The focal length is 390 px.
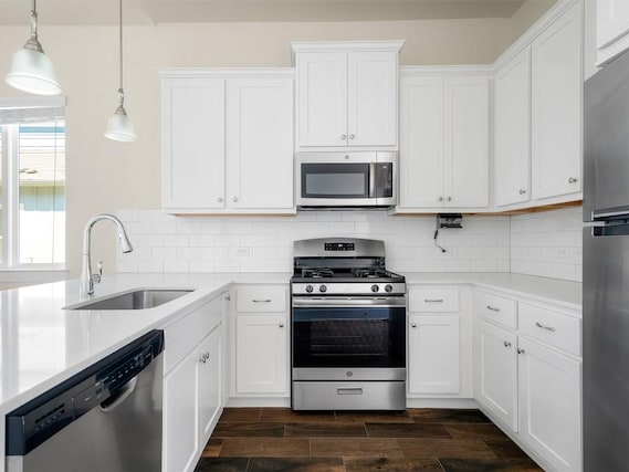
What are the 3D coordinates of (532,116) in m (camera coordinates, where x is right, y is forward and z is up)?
(1.29, 2.34, 0.71)

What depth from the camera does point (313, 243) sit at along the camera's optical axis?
3098mm

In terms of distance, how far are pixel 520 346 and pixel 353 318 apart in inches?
37.8

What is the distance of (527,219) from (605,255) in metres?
1.87

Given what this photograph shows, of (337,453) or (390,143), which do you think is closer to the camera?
(337,453)

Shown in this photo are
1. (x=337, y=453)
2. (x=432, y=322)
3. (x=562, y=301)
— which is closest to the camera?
(x=562, y=301)

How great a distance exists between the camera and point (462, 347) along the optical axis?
105 inches

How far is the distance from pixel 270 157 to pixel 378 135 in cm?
80

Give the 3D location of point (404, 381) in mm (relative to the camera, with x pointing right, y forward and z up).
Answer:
(594, 2604, -975)

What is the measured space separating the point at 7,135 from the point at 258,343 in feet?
9.19

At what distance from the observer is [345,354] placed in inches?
102

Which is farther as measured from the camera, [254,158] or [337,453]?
[254,158]

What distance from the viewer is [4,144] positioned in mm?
3190

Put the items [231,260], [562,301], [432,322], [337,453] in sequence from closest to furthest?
[562,301]
[337,453]
[432,322]
[231,260]

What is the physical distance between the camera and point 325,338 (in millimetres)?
2577

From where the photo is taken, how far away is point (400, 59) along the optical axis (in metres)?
3.22

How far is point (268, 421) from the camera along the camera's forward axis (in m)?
2.50

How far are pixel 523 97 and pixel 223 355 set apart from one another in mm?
2477

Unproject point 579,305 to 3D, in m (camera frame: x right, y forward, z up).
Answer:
(1.13, 1.69, -0.30)

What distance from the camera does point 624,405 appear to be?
1169 millimetres

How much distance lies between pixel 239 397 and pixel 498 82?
2.85 meters

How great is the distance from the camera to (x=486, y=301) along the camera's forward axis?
248cm

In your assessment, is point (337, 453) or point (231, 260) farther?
point (231, 260)
